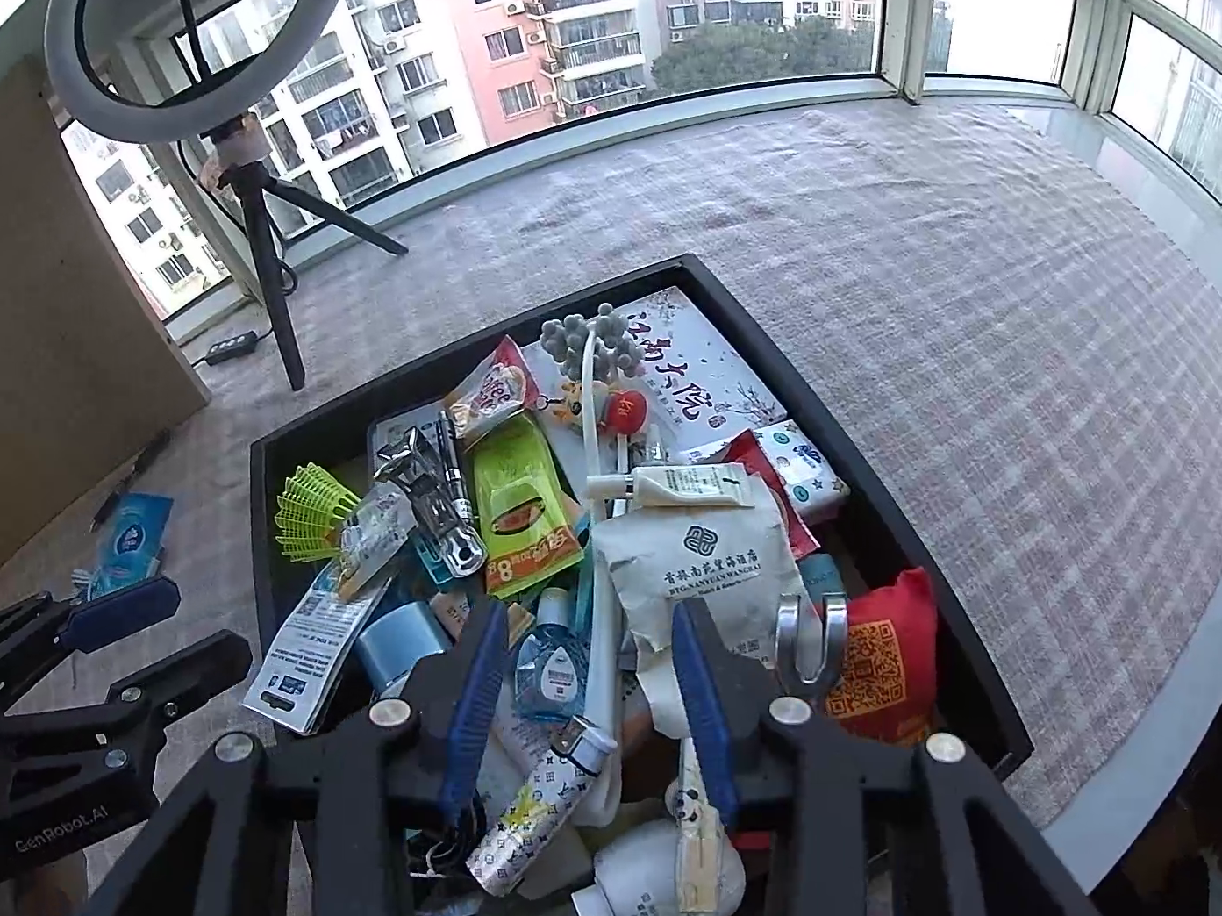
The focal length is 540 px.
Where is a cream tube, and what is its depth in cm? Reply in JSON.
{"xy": [711, 484], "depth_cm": 21.4}
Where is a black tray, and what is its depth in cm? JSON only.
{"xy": [974, 703], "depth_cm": 17.8}
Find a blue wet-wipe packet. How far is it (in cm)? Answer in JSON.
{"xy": [131, 548], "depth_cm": 32.7}
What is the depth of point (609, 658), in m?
0.197
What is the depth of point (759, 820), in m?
0.065
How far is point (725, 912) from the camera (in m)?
0.149
